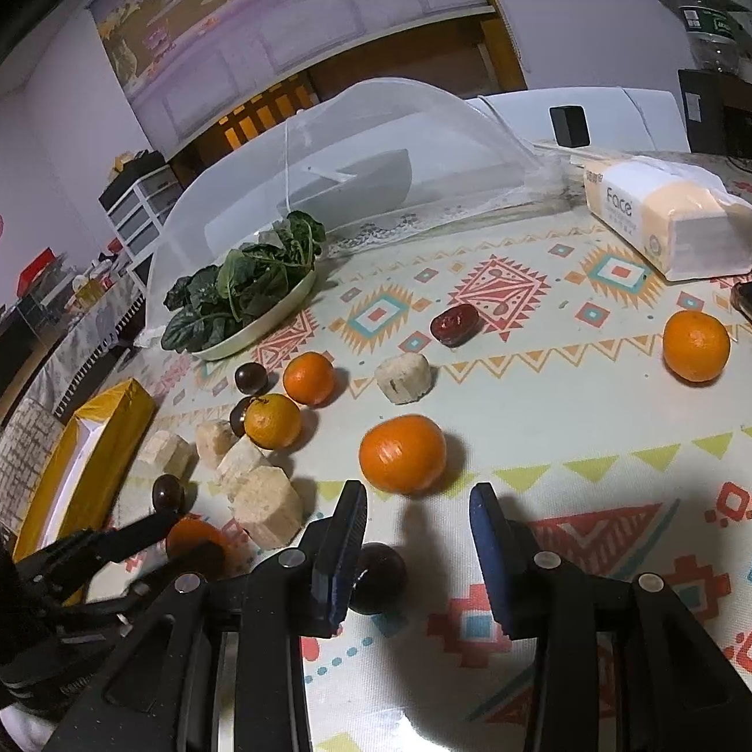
To widen the gap between the tissue pack at (679, 215) and the orange at (402, 455) by nudging only the orange at (402, 455), which side of the orange at (402, 455) do you touch, left or right, in the camera's view?

Right

If a scanner read this picture from top to bottom, which of the orange at (402, 455) or the tissue pack at (679, 215) would get scanned last?

The orange

Would pulling the orange at (402, 455) toward the tissue pack at (679, 215) mean dragging it to the right in the image?

Yes

